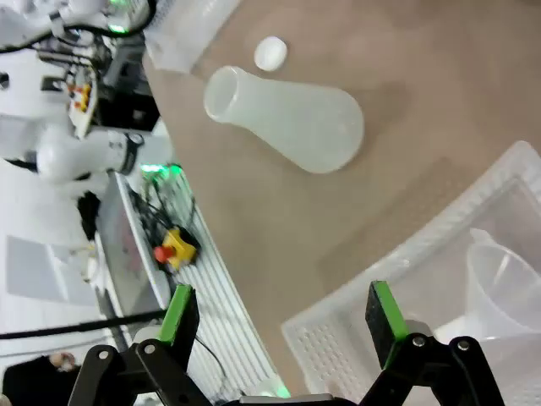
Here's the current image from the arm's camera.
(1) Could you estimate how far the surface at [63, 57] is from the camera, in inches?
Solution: 62.5 in
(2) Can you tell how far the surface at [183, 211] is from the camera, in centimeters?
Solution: 82.5 cm
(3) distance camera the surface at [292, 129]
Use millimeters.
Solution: 279 mm
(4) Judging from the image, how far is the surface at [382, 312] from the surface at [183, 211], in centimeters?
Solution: 76.7 cm
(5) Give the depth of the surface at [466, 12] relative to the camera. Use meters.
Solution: 0.240 m
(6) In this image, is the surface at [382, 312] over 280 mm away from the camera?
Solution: No
